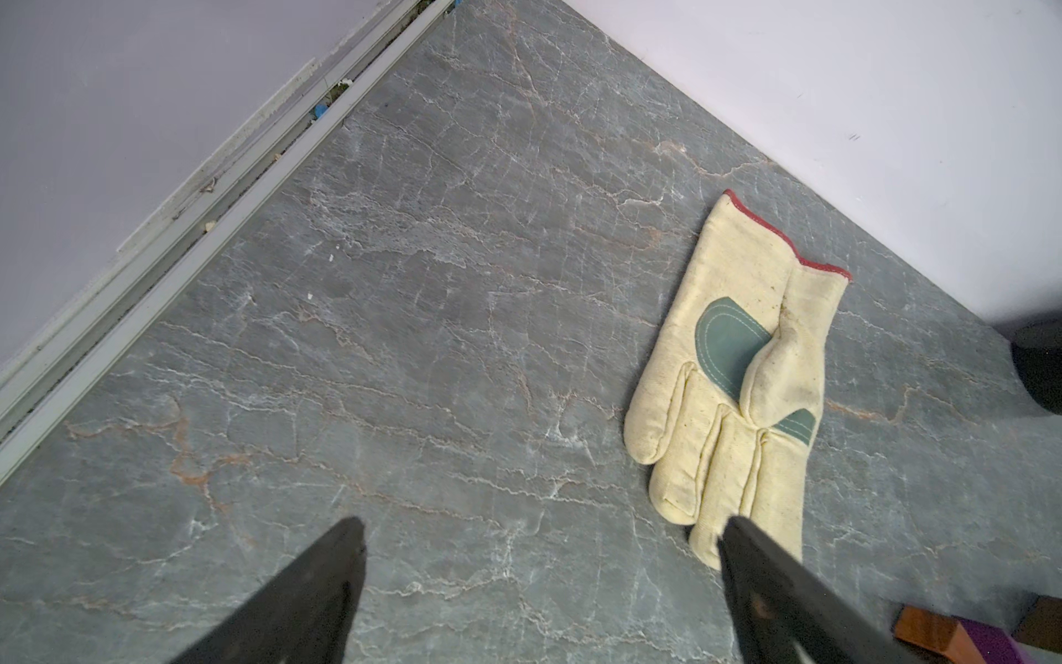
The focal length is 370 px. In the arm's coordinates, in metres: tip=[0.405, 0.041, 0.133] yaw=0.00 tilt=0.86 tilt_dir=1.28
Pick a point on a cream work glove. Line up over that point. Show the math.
Cream work glove: at (741, 372)
Where the gripper would land: (466, 501)
Offset right in the picture ≈ 0.188 m
Offset up in the picture ≈ 0.076 m
Picture right, in the arm's axes = (cos(yaw), sin(yaw)) = (cos(0.00), sin(0.00)) = (1.000, 0.000)
Picture up, in the arm's axes = (-sin(yaw), cos(yaw)) = (0.000, 1.000)
Move = offset right × picture right + offset up × picture up = 0.188 × (1.000, 0.000) + 0.076 × (0.000, 1.000) = (0.188, 0.076) m
New position = tip + move = (0.405, 0.041) + (0.188, 0.076) = (0.593, 0.117) m
Length of the move = √(0.188² + 0.076²) = 0.203 m
Lined up before moving (within 0.02 m)? 0.203 ≥ 0.02, so no
